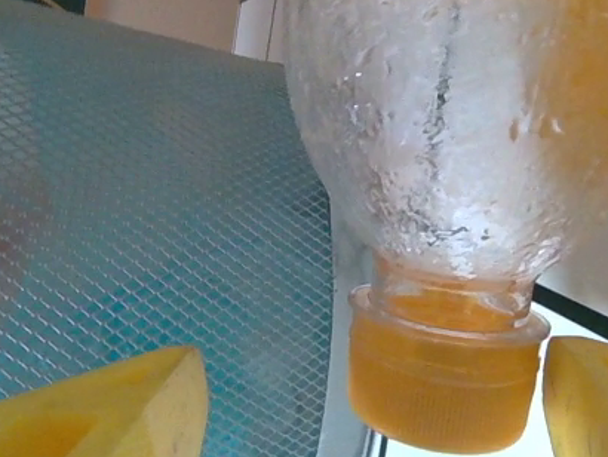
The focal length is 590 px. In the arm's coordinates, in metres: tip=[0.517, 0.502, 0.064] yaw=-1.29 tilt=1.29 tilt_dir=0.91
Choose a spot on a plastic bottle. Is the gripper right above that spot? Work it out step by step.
Plastic bottle: at (490, 30)
Going straight down, the gripper lands at: (372, 372)
Gap right in the image: about 0.043 m
Gap up in the image: about 0.035 m
Image right, in the arm's axes = (cos(yaw), sin(yaw)) = (cos(-1.29), sin(-1.29)) = (0.277, -0.961)
Image up, in the arm's axes = (-sin(yaw), cos(yaw)) = (0.961, 0.277)
Move = gap right * image right + gap up * image up = 0.043 * (0.277, -0.961) + 0.035 * (0.961, 0.277) = (0.046, -0.032) m
Target = tip + move = (0.517, 0.502) + (0.046, -0.032) = (0.563, 0.470) m
Distance to move = sqrt(0.046^2 + (-0.032)^2) = 0.056 m
Lined up (within 0.02 m)? 0.056 >= 0.02, so no
